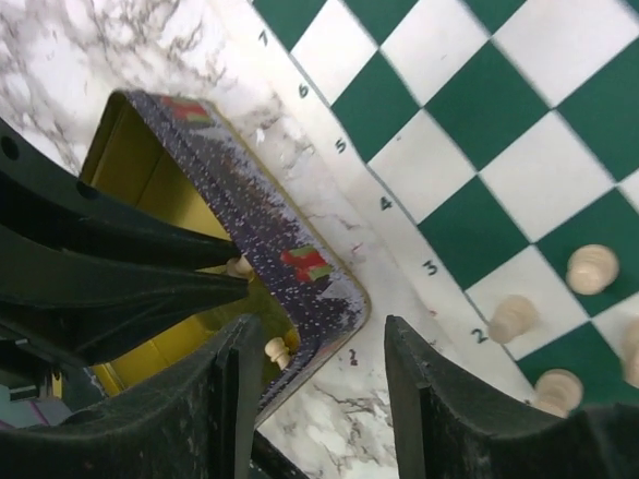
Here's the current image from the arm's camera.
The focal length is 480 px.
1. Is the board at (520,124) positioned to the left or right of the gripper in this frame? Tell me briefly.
Right!
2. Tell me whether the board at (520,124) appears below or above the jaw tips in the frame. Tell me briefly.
In the frame, the board at (520,124) is above the jaw tips.
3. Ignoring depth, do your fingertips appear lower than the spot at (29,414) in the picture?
No
